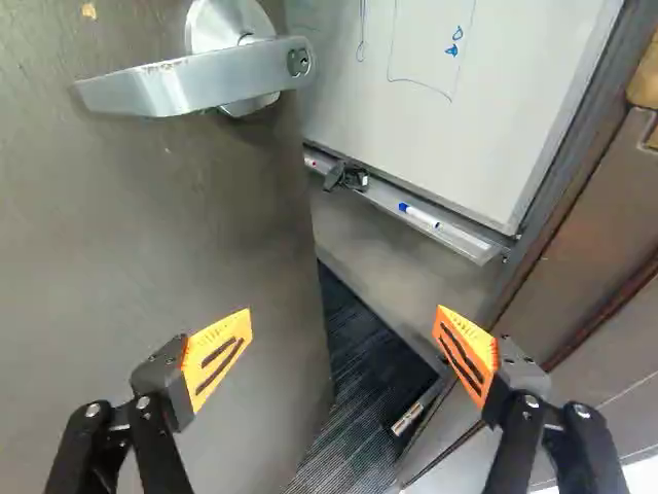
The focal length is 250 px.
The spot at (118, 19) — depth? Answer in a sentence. The spot at (118, 19) lies at roughly 136 mm from the camera.
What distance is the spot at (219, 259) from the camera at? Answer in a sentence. The spot at (219, 259) lies at roughly 259 mm from the camera.
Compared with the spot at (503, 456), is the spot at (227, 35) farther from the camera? yep
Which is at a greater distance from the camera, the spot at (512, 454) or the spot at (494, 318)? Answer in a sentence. As for the spot at (512, 454) and the spot at (494, 318), the farther away is the spot at (494, 318).
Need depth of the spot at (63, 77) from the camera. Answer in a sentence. The camera depth at the spot at (63, 77) is 125 mm.
